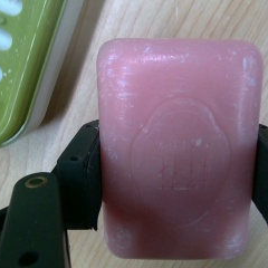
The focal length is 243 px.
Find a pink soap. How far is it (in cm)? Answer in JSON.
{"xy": [180, 151], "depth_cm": 6.7}
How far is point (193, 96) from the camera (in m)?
0.064
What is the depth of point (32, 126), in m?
0.111
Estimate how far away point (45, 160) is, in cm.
14.1
